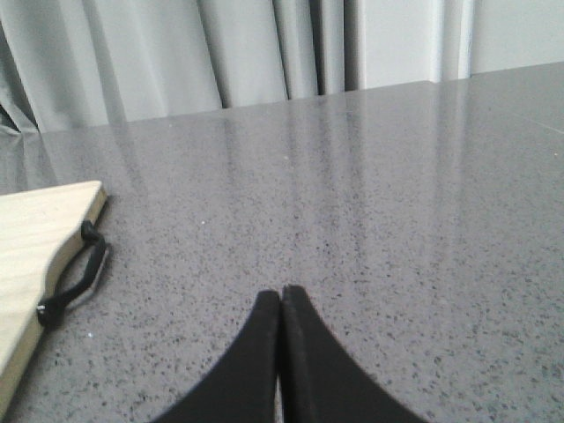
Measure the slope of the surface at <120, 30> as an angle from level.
Approx. 88°
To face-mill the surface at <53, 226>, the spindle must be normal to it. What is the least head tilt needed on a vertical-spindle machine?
Approx. 1°
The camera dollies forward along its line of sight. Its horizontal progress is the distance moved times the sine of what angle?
Approx. 63°
